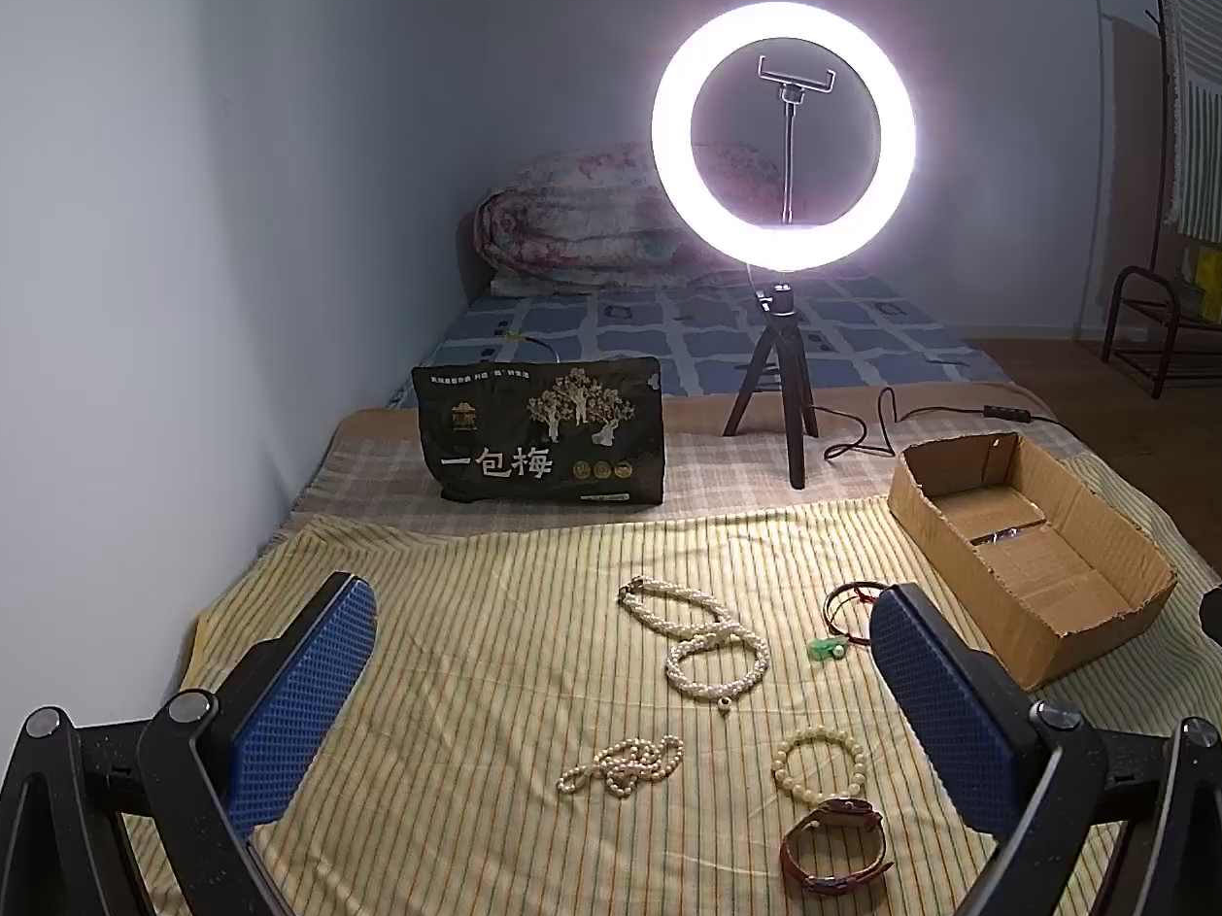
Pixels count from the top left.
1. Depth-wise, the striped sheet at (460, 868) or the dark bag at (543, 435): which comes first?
the striped sheet
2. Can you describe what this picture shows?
A gripper with blue pads reaches over a striped cloth on a bed where several accessories lie, with a lit ring light, a dark printed package and an open cardboard box nearby.
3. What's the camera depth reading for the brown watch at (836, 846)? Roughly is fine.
about 10 inches
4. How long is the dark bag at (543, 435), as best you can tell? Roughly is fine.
about 9 inches
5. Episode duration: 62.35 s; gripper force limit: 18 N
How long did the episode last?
62.35 s
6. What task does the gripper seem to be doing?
It seems to be picking up jewelry, perhaps to put it in a box.
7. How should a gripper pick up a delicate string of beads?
Gently, without pulling the strand
